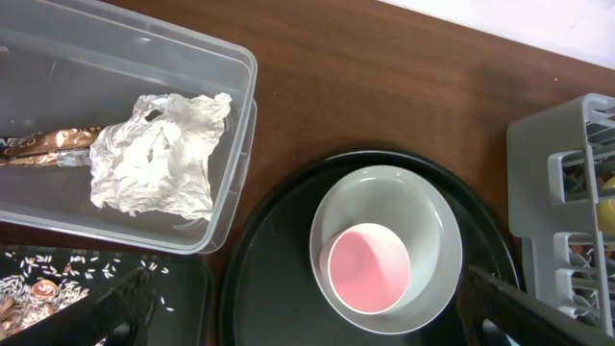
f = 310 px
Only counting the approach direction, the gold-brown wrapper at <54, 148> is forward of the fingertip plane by 0.205 meters.
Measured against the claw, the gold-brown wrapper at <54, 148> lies left.
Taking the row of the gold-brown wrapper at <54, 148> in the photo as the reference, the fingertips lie below it.
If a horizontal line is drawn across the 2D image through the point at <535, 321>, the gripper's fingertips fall above it.
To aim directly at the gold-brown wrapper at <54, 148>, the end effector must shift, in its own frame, down.
